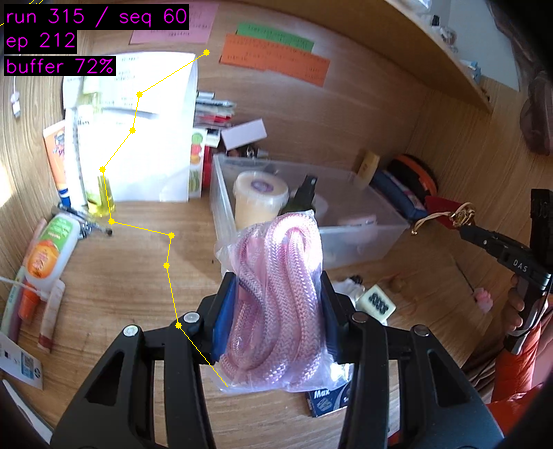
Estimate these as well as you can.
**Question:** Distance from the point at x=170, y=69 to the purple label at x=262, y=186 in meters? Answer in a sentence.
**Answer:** The distance is about 0.177 m.

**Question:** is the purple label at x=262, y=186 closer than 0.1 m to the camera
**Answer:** No

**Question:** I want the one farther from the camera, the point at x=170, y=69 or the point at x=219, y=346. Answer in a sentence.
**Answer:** The point at x=170, y=69 is farther.

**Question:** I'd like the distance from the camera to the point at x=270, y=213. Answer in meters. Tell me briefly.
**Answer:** Close to 0.249 m.

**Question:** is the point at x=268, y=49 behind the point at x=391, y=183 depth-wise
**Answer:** No

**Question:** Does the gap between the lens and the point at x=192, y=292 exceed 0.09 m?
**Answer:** Yes

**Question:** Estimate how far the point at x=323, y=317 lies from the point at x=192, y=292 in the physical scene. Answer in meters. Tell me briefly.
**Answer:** Just about 0.152 m.

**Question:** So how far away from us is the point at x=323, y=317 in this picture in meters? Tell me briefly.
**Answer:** Close to 0.093 m.

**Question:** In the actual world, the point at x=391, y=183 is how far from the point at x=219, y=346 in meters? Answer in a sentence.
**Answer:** They're about 0.498 m apart.

